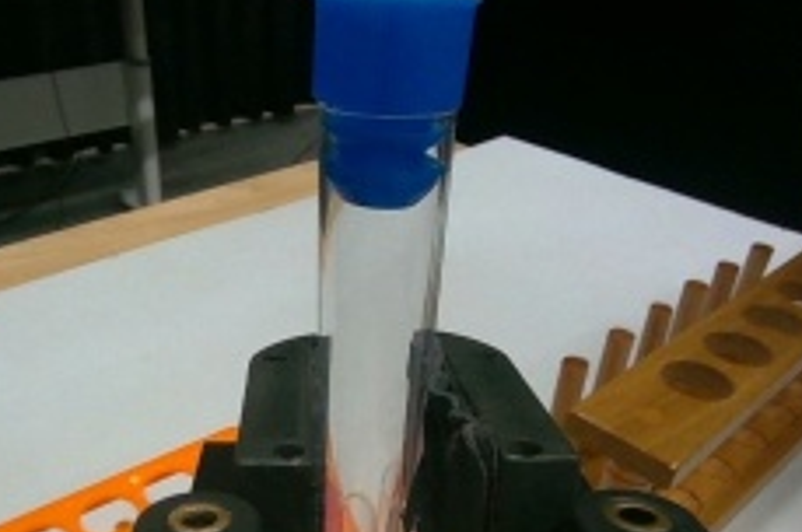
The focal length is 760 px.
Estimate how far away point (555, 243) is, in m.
0.524
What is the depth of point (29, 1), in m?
1.903
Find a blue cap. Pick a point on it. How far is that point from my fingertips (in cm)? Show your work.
Where the fingertips would meet: at (366, 426), depth: about 11.4 cm
Blue cap: at (390, 57), depth: about 6.2 cm
Forward = object depth - fingertip depth = 6.2 - 11.4 = -5.2 cm
Right of the fingertips: about -0.2 cm
Down from the fingertips: about -3.3 cm
Distance = sqrt(forward^2 + right^2 + down^2) = sqrt((-5.2)^2 + (-0.2)^2 + (-3.3)^2) = 6.2 cm
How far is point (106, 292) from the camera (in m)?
0.451
